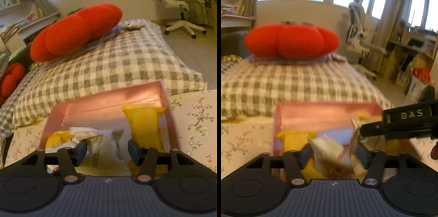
Q1. the spot at pixel x=230, y=140 or the red tomato pillow at x=291, y=42 nearer to camera
A1. the spot at pixel x=230, y=140

Q2. In this picture, how far from the camera is the office chair at x=361, y=42 in inches?
A2. 53.6 inches

Q3. is the spot at pixel x=285, y=140 behind the pink box at x=328, y=113 depth-wise
A3. no

Q4. Does the camera see the spot at pixel x=398, y=65 from a shorter distance than the spot at pixel x=253, y=66?
A4. no

Q5. camera to the spot at pixel x=413, y=70 distance pls
Use inches.
A5. 53.9 inches

